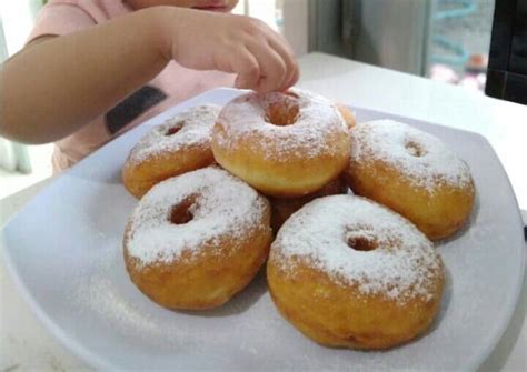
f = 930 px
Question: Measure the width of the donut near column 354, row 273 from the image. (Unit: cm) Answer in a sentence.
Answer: Edge to edge, the donut near column 354, row 273 spans 8.3 centimetres.

